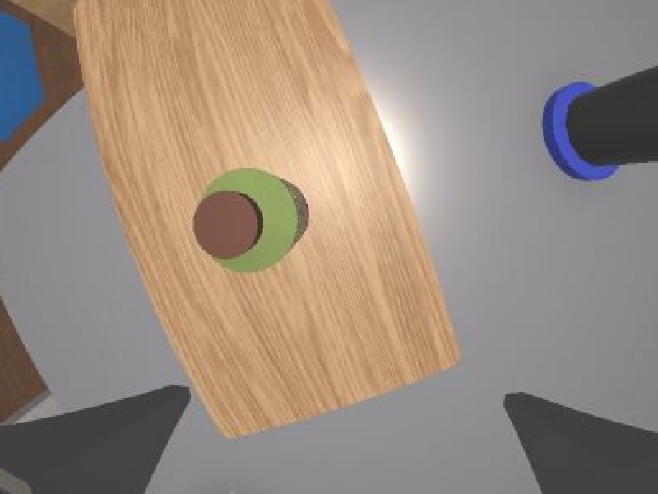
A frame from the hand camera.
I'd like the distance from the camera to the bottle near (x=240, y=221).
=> Approximately 6.0 in.
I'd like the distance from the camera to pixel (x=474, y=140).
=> Approximately 10.5 in.
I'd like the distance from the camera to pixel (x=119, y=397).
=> Approximately 11.8 in.
